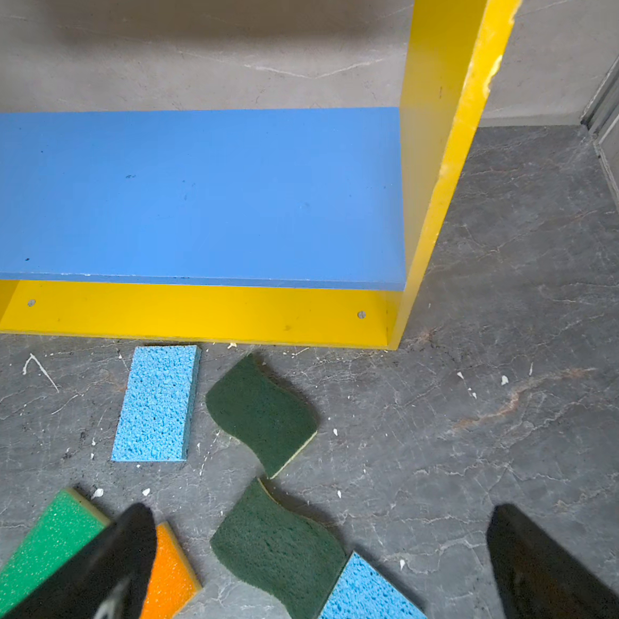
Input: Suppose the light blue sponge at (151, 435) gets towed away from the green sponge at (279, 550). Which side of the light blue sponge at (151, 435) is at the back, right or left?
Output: Right.
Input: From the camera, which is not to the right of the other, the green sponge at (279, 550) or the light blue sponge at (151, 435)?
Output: The light blue sponge.
